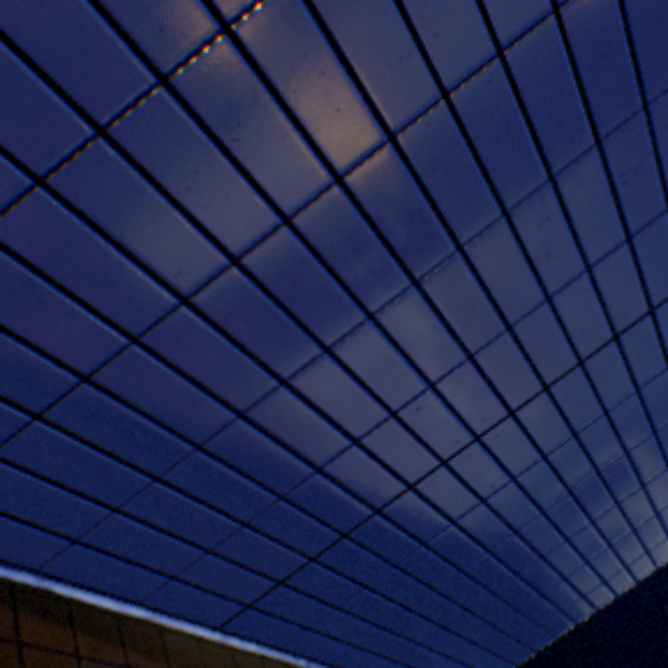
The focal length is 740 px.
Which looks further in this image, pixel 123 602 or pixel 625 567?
pixel 625 567

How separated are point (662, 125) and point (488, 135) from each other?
1.01 meters

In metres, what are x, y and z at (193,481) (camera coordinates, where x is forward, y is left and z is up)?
(4.05, 0.72, -0.82)

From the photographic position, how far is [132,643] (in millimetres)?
4287

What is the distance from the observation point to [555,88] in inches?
131

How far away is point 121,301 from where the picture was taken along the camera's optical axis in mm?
3256

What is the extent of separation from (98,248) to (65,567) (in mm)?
1958

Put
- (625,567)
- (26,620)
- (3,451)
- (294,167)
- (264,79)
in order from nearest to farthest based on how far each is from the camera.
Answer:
(264,79) < (294,167) < (3,451) < (26,620) < (625,567)

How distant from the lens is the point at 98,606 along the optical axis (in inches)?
169

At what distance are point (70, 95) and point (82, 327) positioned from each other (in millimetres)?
934

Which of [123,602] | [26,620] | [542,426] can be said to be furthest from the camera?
[542,426]

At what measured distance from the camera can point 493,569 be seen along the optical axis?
603 cm

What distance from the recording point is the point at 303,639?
556cm

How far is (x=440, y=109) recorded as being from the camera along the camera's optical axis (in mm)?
3204

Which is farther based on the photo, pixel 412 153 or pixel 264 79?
pixel 412 153

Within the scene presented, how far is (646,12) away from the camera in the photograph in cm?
325

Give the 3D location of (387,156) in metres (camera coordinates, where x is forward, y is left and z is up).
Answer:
(3.25, -0.25, 0.72)

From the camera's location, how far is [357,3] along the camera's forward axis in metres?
2.85

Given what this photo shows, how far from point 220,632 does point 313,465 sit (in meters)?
1.67

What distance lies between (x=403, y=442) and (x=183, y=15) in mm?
2620

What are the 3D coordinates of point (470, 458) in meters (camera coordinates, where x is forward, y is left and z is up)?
(4.86, -0.94, -0.86)

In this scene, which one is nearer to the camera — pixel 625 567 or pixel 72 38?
pixel 72 38

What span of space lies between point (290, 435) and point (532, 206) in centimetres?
176
